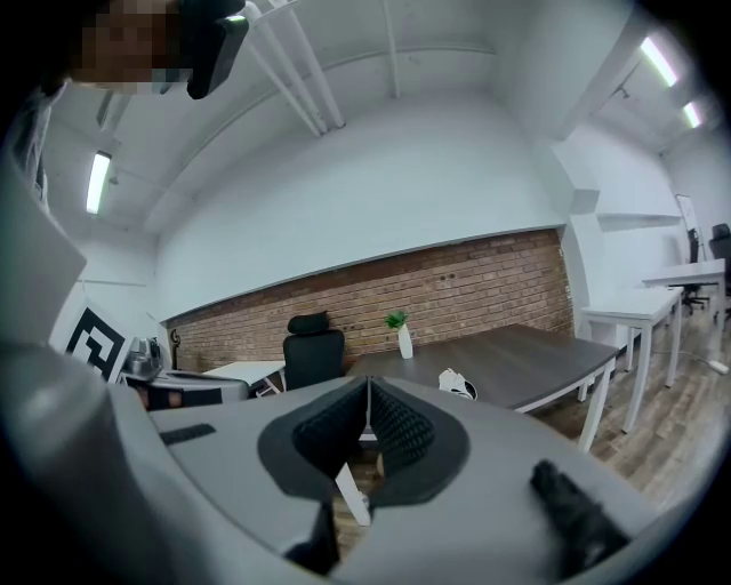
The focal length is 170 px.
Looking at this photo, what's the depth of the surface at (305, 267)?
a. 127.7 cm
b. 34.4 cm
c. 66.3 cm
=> a
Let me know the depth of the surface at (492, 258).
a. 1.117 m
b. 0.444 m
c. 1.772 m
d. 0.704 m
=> a
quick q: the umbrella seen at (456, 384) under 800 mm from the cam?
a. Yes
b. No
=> a
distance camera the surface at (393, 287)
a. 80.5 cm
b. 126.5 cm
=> b
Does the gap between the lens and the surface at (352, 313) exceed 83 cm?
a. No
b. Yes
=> b
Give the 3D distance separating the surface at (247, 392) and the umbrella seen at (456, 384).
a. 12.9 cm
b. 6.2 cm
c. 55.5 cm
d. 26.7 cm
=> c
